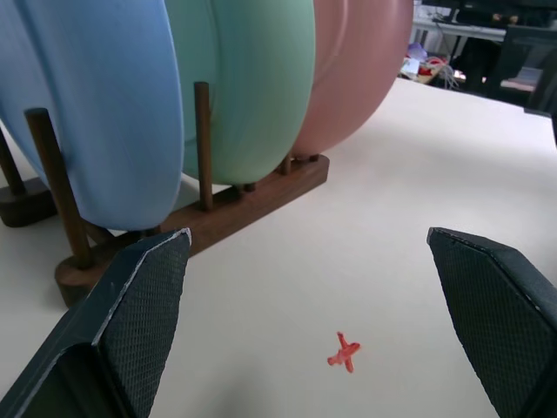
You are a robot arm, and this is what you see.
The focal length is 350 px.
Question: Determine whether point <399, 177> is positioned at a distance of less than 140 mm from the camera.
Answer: No

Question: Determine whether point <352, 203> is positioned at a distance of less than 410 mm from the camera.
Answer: Yes

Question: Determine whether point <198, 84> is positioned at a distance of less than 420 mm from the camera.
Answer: Yes

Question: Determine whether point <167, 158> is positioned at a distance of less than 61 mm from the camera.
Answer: No

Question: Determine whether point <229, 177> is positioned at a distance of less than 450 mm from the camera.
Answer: Yes

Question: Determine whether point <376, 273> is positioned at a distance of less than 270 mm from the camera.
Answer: Yes

